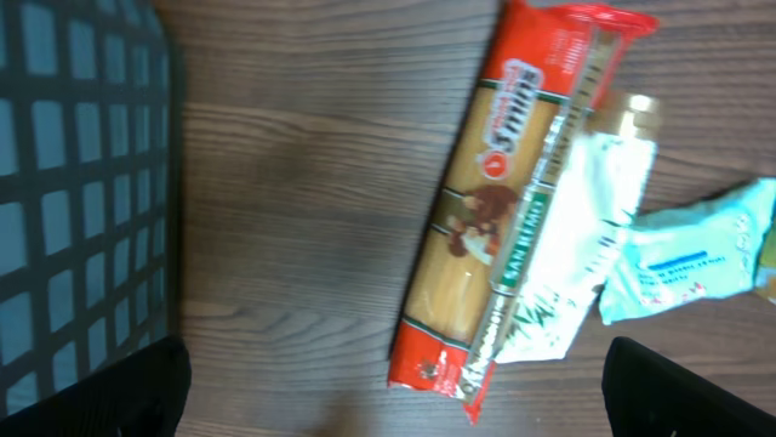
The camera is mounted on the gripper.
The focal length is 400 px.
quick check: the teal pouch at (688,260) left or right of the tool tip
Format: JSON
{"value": "right"}
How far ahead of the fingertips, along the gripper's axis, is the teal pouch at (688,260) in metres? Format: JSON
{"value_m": 0.172}
